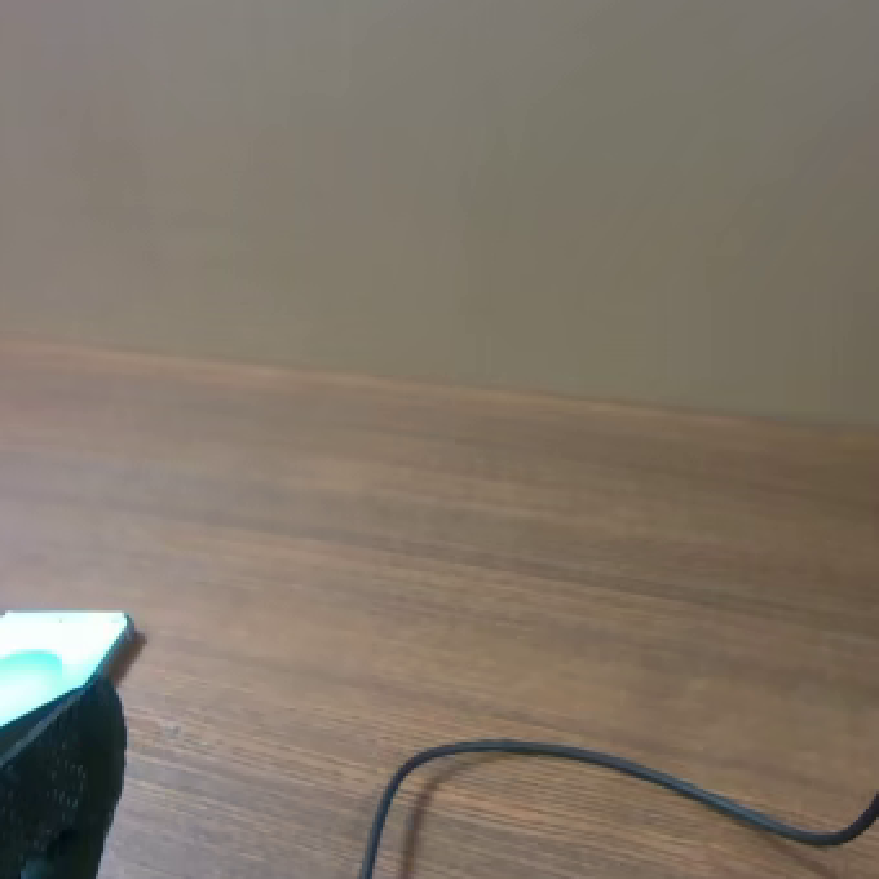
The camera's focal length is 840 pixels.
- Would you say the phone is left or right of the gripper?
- left
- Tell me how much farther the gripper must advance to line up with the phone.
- 21.5 cm
